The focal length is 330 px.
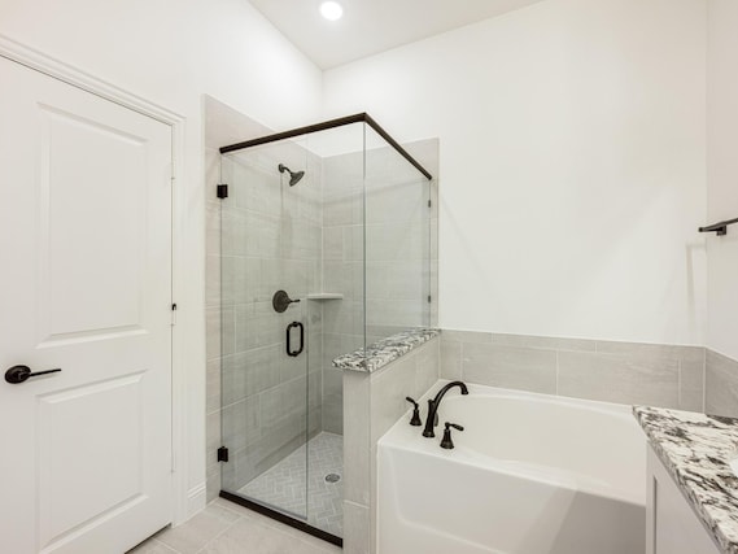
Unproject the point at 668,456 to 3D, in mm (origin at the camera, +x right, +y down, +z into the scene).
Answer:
(644, 384, 683)

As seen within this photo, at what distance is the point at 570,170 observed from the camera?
195 centimetres

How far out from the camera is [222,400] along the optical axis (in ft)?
6.47

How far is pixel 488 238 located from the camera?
2.18 m

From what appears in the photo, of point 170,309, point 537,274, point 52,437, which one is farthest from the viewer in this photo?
point 537,274

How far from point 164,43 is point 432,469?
7.81ft

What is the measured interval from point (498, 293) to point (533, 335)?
0.34 m

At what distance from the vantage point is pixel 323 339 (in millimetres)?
2088

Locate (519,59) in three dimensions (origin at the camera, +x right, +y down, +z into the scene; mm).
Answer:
(970, -1396, 2084)

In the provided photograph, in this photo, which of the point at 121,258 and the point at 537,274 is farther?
the point at 537,274

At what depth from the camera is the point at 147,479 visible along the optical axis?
163 centimetres

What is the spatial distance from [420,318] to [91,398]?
5.80 feet

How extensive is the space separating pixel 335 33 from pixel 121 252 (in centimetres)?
202

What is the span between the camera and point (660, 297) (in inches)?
69.8

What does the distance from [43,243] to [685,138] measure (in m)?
3.02

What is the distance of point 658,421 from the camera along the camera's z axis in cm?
84

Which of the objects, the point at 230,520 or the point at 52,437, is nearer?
the point at 52,437

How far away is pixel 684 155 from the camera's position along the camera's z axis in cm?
171

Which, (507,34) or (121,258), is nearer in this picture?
(121,258)

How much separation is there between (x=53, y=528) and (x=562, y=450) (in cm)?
238

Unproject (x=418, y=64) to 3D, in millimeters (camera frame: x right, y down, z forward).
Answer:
(367, -1549, 2405)

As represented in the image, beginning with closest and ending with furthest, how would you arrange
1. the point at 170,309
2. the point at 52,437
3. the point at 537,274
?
the point at 52,437
the point at 170,309
the point at 537,274

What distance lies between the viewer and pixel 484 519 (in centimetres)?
132
